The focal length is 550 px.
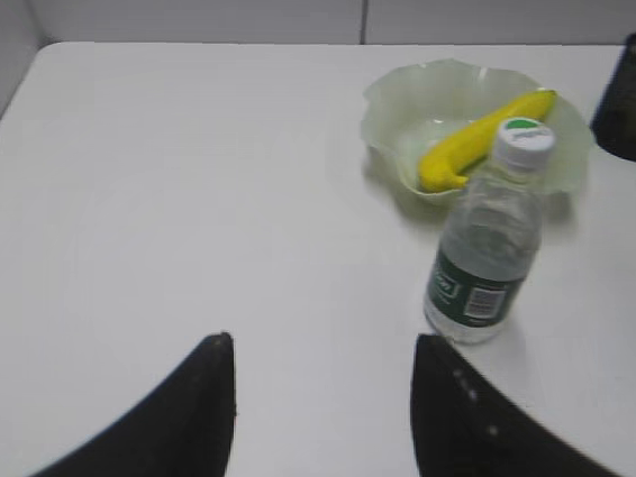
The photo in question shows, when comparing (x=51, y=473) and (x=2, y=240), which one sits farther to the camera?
(x=2, y=240)

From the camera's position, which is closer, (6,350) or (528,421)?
(528,421)

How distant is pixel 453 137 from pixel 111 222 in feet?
1.030

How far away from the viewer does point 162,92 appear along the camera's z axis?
1.969 ft

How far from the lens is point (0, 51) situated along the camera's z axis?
562mm

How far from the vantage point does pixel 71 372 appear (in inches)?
14.76

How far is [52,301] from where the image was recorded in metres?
0.413

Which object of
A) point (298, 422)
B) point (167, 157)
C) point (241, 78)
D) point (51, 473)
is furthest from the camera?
point (241, 78)

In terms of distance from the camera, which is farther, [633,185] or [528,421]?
[633,185]

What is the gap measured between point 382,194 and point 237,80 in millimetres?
236

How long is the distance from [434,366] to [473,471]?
0.023 meters

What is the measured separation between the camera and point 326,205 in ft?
1.620

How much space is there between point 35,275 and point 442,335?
312 mm

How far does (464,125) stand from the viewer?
578 millimetres

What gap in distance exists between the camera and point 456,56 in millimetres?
681

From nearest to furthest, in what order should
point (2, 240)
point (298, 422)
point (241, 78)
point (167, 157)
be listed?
point (298, 422) < point (2, 240) < point (167, 157) < point (241, 78)

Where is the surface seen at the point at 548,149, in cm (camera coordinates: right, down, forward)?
(12.5, -4.8, 30.2)

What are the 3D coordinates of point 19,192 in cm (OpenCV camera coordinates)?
(-26.3, -4.1, 48.7)

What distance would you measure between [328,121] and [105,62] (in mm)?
276

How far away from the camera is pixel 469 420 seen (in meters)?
0.084

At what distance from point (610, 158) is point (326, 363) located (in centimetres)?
37.3

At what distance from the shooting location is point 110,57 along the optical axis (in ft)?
2.108

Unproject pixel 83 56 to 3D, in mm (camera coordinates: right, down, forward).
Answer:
(-274, -213, 642)
